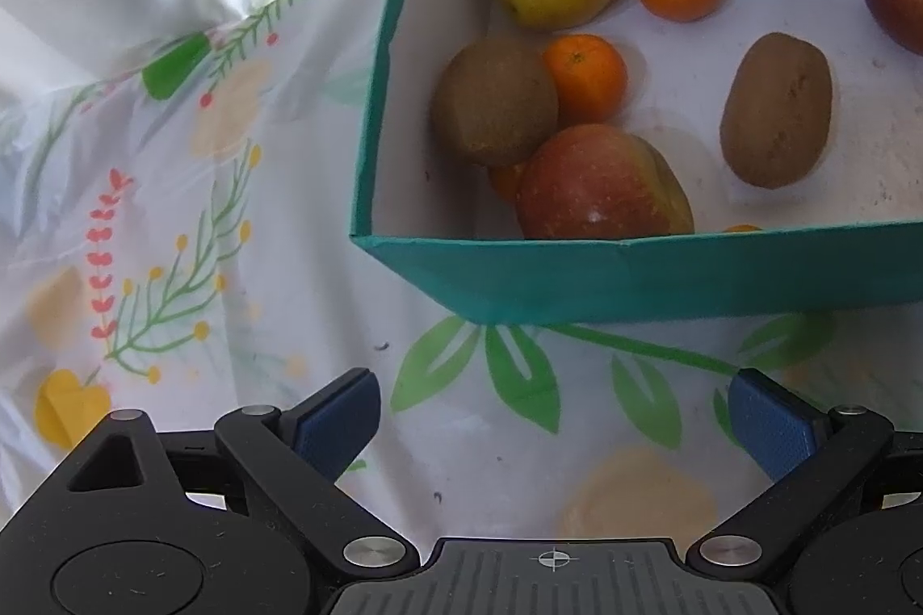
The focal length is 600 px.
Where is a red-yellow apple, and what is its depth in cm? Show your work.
Position in the image: (597, 183)
Edges: (519, 181), (677, 181)
Size in the image = 677 - 519 = 158 px
Actual size ≈ 5.7 cm
Distance = focal length * actual size / size in the image = 600 * 5.7 / 158 = 21.6 cm
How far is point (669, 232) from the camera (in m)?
0.20
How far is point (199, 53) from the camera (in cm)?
36.1
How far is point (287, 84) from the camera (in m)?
0.33
